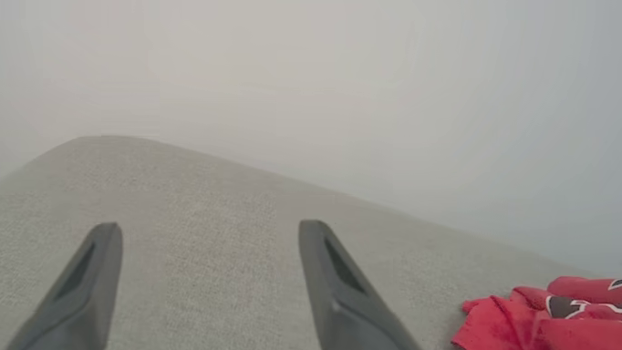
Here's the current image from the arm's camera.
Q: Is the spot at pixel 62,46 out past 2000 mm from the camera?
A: No
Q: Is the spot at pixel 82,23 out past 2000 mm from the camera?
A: No
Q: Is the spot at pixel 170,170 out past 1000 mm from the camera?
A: No
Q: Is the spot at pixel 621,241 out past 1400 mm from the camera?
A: No
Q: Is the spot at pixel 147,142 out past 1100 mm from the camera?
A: No
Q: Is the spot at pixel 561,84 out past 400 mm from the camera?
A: Yes
